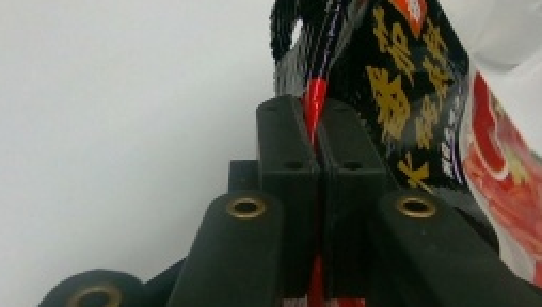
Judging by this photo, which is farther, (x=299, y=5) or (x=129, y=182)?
(x=129, y=182)

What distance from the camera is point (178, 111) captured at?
0.27 meters

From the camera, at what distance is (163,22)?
316 millimetres

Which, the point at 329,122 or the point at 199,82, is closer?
the point at 329,122

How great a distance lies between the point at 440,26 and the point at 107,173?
7.05 inches

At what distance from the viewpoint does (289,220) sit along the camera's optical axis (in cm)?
8.6

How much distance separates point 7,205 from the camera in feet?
0.74

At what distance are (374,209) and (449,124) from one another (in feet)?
0.23

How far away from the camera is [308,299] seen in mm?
92

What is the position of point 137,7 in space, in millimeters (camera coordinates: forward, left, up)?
(322, 93, 102)

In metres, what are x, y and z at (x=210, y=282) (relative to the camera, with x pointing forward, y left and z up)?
(0.062, 0.008, -0.017)

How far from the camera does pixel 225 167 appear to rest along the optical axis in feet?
0.82

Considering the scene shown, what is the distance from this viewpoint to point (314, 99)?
0.371ft

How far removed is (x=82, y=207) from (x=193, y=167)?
5.9 cm

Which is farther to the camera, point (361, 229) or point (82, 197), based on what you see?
point (82, 197)

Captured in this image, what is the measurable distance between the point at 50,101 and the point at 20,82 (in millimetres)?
25

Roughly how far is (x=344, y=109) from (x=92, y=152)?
0.18 m

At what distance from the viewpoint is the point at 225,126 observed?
268mm

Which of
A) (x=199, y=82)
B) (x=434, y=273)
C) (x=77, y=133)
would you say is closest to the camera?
(x=434, y=273)

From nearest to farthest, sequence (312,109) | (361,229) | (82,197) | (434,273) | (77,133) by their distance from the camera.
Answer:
(434,273) → (361,229) → (312,109) → (82,197) → (77,133)

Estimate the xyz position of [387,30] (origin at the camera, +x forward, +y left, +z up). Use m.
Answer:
(0.128, -0.032, 0.034)

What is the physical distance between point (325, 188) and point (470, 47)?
279 millimetres

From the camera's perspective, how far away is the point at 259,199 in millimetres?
81
